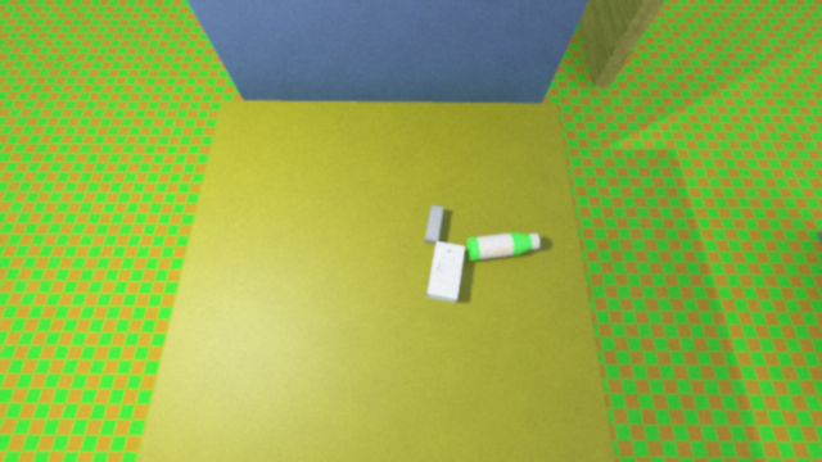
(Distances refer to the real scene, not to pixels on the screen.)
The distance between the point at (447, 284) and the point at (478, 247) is 9.1 centimeters.
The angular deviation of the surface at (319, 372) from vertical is 90 degrees.
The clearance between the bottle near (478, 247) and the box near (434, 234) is 5.6 centimeters.
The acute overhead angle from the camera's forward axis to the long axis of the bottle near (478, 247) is 82 degrees.
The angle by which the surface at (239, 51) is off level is 90 degrees.
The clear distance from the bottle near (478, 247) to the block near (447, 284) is 1.1 centimeters.
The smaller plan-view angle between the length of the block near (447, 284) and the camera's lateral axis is 79 degrees.
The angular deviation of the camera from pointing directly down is 22 degrees.
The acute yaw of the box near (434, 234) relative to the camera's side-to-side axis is 80 degrees.
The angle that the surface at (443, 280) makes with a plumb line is 89 degrees.
